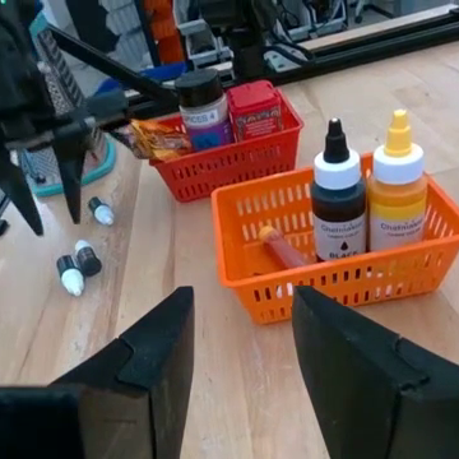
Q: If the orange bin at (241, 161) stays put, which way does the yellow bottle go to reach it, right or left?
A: Left
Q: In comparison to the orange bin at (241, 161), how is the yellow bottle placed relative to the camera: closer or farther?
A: Closer
